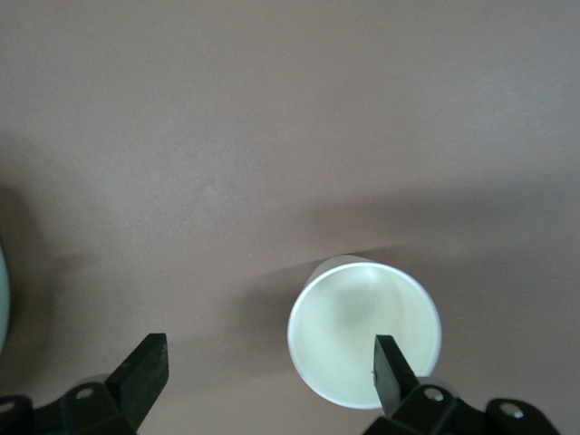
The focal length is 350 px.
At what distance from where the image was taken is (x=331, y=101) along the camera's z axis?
24.9 centimetres

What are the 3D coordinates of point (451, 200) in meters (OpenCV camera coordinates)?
(0.114, -0.015, 0.251)

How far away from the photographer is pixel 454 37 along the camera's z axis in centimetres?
24.3

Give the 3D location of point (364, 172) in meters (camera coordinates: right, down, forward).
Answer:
(0.051, -0.035, 0.251)

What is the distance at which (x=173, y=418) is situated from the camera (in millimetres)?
270

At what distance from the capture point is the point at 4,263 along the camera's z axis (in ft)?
0.870

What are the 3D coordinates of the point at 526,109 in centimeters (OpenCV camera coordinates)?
(16.4, -7.9, 24.5)

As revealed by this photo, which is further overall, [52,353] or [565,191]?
[52,353]

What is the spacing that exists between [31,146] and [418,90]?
11.23 inches

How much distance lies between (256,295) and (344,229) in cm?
8.1

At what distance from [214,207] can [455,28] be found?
0.695 ft

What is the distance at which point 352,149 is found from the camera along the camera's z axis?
251mm

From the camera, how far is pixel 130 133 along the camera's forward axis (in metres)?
0.255

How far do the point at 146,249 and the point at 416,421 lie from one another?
0.733 ft

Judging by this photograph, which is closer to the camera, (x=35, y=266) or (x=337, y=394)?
(x=337, y=394)

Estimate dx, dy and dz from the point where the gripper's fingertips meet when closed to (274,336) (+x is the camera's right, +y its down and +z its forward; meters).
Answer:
(-0.004, 0.024, 0.098)

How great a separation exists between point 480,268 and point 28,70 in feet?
1.180

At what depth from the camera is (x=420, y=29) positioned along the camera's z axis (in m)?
0.243

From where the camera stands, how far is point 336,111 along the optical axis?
24.9cm

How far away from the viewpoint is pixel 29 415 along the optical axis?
0.099 meters

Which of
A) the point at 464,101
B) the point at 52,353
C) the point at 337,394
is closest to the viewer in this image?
the point at 337,394

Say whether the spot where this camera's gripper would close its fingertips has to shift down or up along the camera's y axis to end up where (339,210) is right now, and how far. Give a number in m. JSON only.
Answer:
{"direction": "up", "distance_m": 0.070}

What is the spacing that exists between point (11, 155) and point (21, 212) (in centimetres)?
4.3

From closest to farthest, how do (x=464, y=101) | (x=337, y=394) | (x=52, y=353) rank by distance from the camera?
(x=337, y=394) → (x=464, y=101) → (x=52, y=353)

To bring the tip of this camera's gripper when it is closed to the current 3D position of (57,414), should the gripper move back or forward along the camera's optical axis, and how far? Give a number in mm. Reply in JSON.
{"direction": "back", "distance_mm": 63}

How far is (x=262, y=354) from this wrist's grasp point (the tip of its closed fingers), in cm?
10.7
